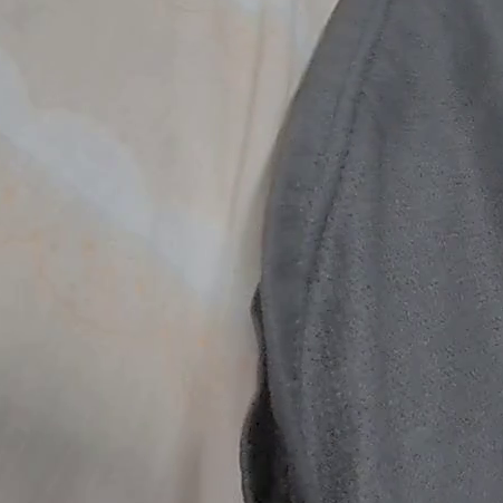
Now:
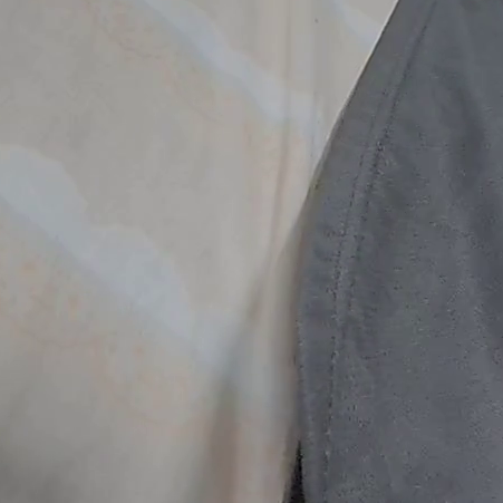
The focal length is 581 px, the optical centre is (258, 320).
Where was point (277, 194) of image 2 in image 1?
[253, 86]
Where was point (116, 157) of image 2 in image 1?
[66, 40]
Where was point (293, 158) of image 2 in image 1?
[272, 51]
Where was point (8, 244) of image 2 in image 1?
out of view
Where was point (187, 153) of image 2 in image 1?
[149, 38]
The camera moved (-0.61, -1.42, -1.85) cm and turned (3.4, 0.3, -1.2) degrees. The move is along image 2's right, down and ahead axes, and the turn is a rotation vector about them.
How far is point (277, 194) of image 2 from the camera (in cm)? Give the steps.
Match in image 1: (253, 86)
Lens distortion: too large to triangulate
Estimated depth: about 15.7 cm
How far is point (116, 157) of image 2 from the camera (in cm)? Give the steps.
Match in image 1: (66, 40)
Lens distortion: too large to triangulate
Estimated depth: about 13.3 cm
